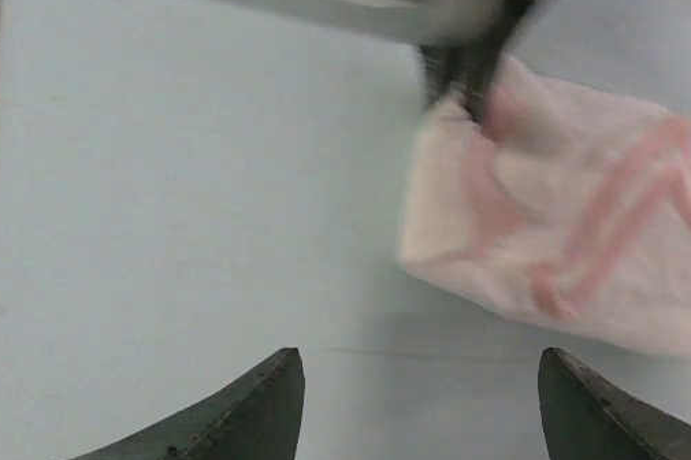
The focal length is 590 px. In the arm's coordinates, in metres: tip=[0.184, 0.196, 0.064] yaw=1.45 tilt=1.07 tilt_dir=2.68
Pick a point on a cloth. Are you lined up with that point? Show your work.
Cloth: pixel (564, 225)
Going straight down, the gripper lands at: (335, 357)
Error right in the image ≈ 0.087 m
Error up in the image ≈ 0.051 m
Image right, in the arm's axes = (cos(yaw), sin(yaw)) = (cos(1.45), sin(1.45)) = (0.121, 0.993)
Image up, in the arm's axes = (-sin(yaw), cos(yaw)) = (-0.993, 0.121)
Move = error right × image right + error up × image up = 0.087 × (0.121, 0.993) + 0.051 × (-0.993, 0.121) = (-0.040, 0.093) m
Goal = tip + move = (0.184, 0.196) + (-0.040, 0.093) = (0.144, 0.289) m
Length of the move = √((-0.040)² + 0.093²) = 0.101 m
Lined up (within 0.02 m)? 0.101 ≥ 0.02, so no
